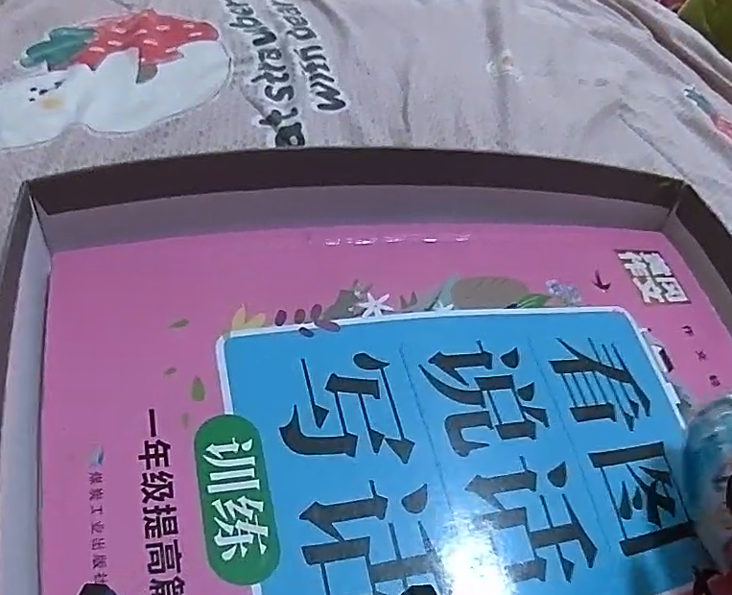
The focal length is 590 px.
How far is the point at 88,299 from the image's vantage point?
188 millimetres

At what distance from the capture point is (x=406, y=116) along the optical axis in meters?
0.305

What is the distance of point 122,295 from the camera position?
191 mm

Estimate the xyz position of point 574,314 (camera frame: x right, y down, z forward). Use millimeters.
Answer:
(83, 3, 227)

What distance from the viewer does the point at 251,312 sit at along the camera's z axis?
0.644 ft

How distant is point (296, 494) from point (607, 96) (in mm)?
360

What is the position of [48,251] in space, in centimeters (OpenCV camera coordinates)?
(-11.3, -2.1, 19.4)

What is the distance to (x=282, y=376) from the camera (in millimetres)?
181

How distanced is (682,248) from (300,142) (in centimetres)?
19.3

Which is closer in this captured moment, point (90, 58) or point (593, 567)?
point (593, 567)

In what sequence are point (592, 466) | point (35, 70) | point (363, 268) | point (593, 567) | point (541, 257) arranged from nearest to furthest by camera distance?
1. point (593, 567)
2. point (592, 466)
3. point (363, 268)
4. point (541, 257)
5. point (35, 70)

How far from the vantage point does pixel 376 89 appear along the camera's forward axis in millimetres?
318

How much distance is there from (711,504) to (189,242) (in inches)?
7.91

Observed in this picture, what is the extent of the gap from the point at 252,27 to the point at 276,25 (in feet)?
0.051

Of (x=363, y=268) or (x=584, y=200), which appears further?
(x=584, y=200)

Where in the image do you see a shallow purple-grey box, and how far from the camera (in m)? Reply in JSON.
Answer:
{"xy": [351, 166], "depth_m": 0.227}

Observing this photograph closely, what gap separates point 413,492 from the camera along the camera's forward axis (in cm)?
16.3

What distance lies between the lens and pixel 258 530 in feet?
0.484
